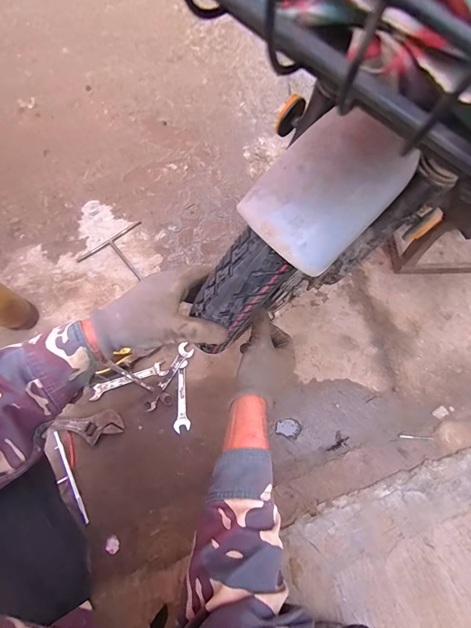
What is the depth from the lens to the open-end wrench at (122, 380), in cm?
69.0
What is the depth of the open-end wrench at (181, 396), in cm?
67.5
